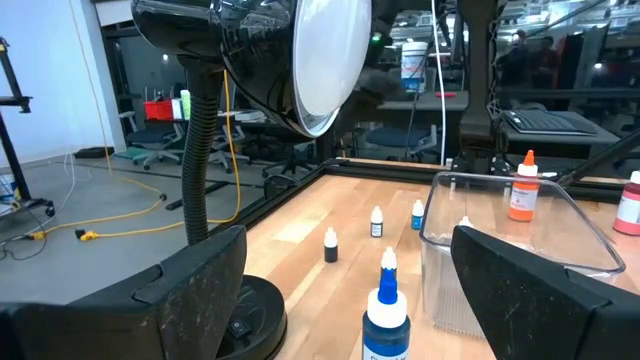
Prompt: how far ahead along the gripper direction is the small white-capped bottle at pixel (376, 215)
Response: 37.5 cm

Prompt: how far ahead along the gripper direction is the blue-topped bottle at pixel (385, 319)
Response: 7.5 cm

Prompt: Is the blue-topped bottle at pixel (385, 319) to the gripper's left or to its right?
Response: right

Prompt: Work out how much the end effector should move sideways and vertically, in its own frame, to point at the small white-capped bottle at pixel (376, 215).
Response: right by 7.4 cm and down by 16.9 cm

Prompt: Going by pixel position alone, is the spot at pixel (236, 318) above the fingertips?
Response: no

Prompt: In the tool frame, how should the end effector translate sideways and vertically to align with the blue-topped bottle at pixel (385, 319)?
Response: right by 3.1 cm and down by 10.3 cm

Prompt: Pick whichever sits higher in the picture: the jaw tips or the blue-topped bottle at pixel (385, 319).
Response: the jaw tips

